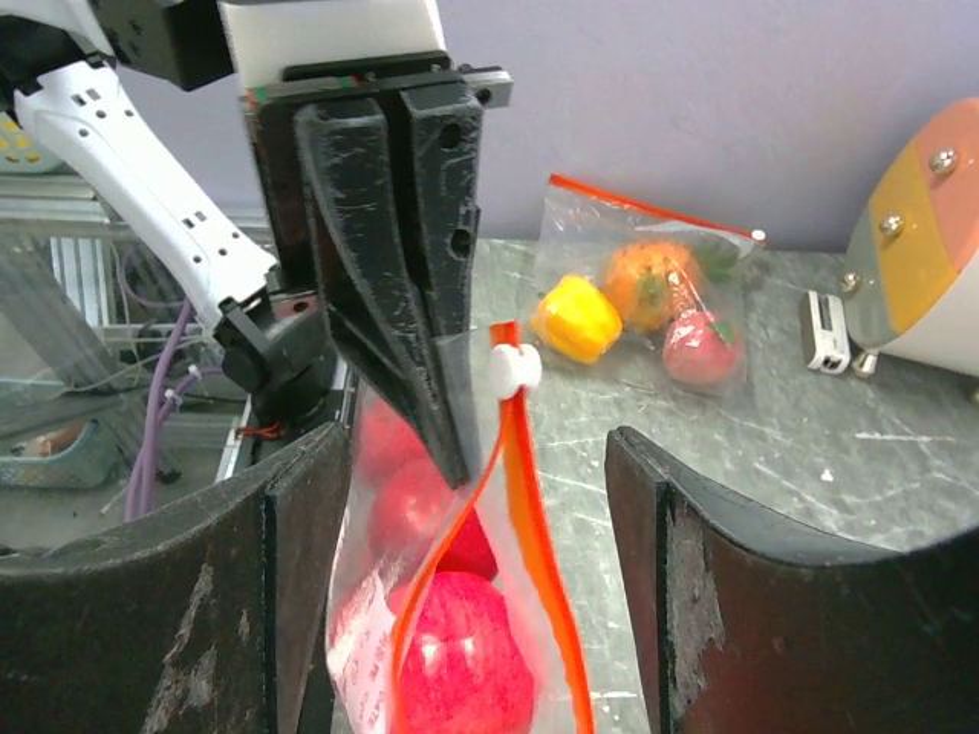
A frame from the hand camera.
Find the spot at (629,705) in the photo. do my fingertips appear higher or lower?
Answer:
higher
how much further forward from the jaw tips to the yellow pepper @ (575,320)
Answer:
31.8 cm
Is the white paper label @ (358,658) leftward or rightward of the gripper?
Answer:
left
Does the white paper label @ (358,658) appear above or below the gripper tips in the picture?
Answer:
below
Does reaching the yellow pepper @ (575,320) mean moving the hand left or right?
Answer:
right
